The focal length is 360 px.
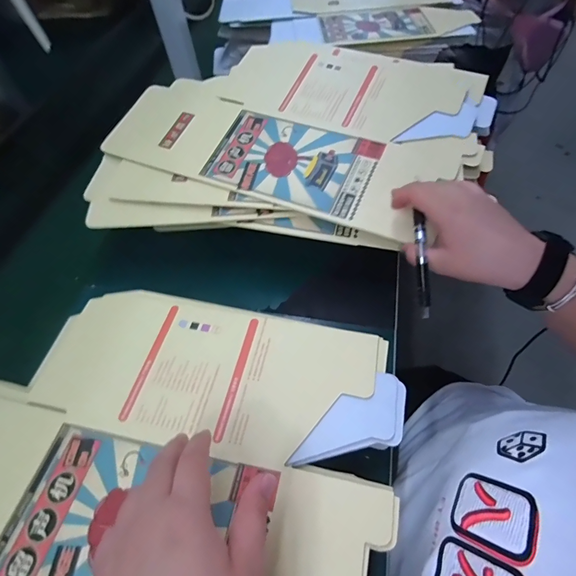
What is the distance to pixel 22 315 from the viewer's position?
0.556 m

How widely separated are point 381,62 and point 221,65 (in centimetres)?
45.5

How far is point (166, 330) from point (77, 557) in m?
0.207

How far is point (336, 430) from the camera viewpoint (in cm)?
33.6

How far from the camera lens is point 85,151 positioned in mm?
994

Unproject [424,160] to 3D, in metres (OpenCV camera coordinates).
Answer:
(0.175, -0.163, 0.464)

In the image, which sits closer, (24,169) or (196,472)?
(196,472)

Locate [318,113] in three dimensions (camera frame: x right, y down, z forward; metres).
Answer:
(0.042, -0.244, 0.506)

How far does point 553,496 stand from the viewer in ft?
0.704

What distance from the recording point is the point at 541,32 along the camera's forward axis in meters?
0.967

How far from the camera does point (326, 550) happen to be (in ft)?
0.924

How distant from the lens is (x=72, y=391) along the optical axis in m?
0.369

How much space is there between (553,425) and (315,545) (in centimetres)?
19.8

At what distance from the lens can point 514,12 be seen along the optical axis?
0.951m

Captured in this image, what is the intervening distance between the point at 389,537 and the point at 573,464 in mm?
143

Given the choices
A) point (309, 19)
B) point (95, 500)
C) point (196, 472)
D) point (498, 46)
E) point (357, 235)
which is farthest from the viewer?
point (498, 46)

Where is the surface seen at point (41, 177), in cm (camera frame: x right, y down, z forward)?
(-61.0, -27.2, 89.7)

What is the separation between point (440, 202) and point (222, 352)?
10.58 inches

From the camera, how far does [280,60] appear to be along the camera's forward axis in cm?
56.8

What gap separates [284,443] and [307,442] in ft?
0.069

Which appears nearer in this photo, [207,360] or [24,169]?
[207,360]

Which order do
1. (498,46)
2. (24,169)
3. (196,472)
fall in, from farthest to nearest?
(498,46) > (24,169) > (196,472)

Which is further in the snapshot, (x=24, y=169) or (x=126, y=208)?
(x=24, y=169)
